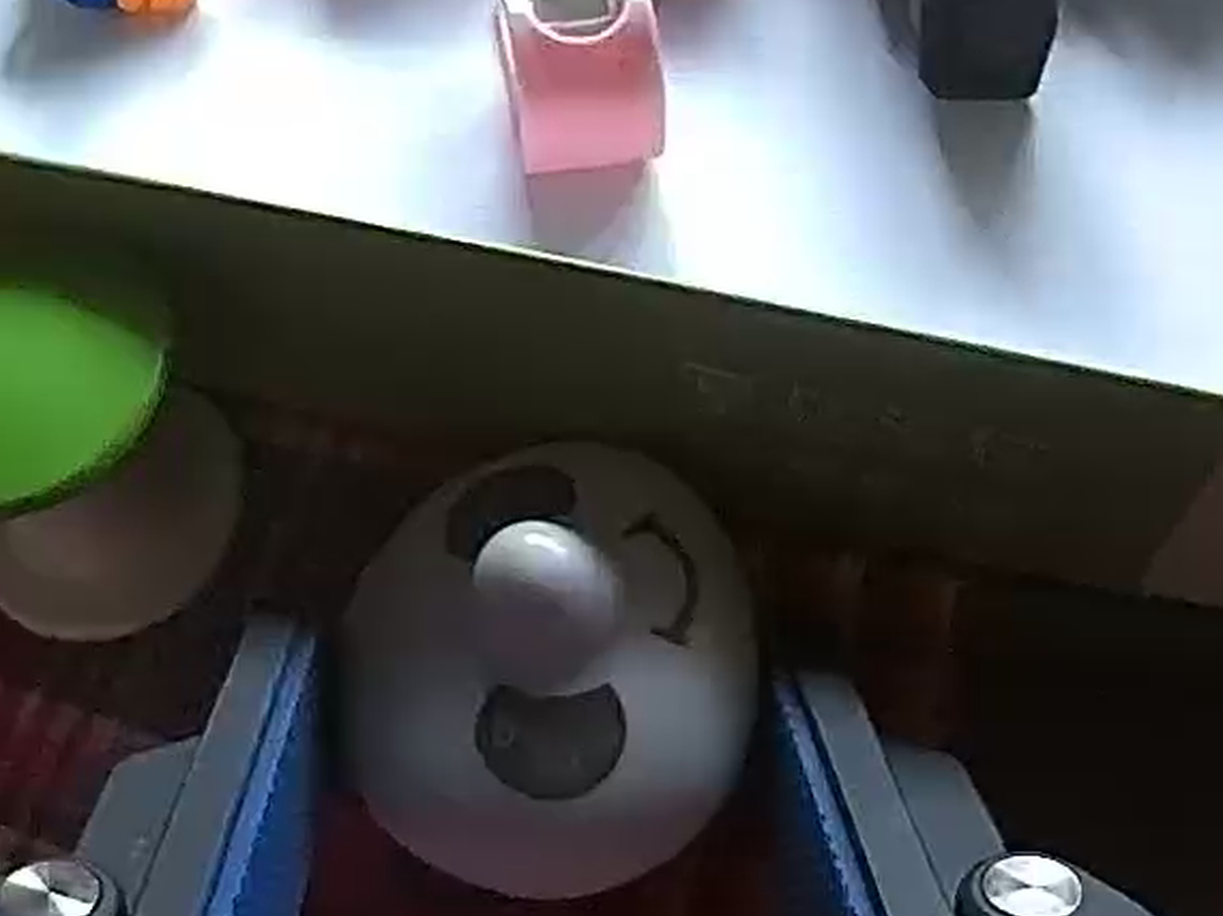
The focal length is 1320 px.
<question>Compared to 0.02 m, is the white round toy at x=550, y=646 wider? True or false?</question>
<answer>True</answer>
